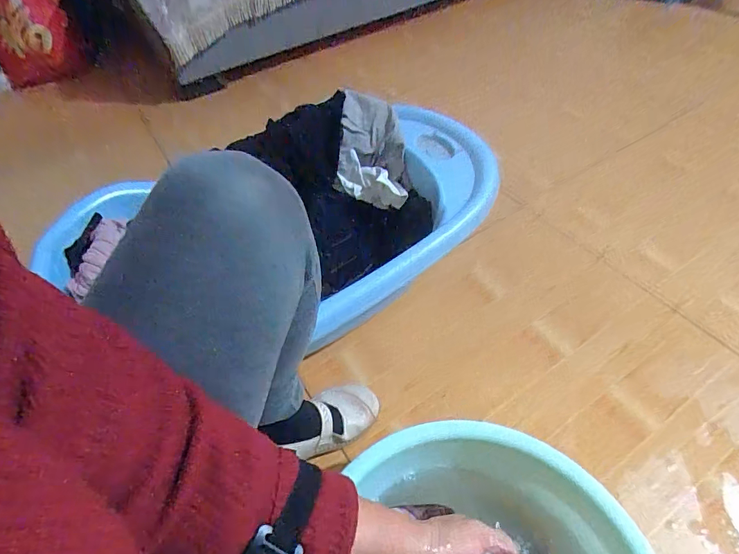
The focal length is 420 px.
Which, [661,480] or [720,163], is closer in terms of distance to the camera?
[661,480]

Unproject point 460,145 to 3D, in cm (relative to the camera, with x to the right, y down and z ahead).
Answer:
(17.3, -25.1, 79.7)

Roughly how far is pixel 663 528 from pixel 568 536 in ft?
0.50

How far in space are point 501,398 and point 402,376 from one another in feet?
0.53

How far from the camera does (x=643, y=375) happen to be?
25.69 inches

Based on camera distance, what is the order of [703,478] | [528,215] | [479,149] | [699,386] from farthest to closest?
[528,215] → [479,149] → [699,386] → [703,478]

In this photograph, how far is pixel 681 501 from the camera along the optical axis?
1.800 ft

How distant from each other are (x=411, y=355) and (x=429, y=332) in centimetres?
5.6

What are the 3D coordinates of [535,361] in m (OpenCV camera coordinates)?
(0.271, 0.137, 0.682)

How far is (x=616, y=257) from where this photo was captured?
828 millimetres

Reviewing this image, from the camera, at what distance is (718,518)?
0.53 metres

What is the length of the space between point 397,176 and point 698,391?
1.980ft

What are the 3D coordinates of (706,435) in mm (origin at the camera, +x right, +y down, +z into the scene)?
(481, 226, 597)

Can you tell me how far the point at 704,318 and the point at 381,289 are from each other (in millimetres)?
567

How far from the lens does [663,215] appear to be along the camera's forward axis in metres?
0.87

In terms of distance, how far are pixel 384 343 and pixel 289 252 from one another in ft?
1.54

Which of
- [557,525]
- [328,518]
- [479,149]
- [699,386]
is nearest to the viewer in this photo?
[328,518]

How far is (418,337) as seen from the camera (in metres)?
0.76

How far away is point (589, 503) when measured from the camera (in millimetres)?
464

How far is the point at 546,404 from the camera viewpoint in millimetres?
639

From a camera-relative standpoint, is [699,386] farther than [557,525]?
Yes

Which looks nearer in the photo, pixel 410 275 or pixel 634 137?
pixel 410 275

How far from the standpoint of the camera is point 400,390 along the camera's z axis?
2.257 ft
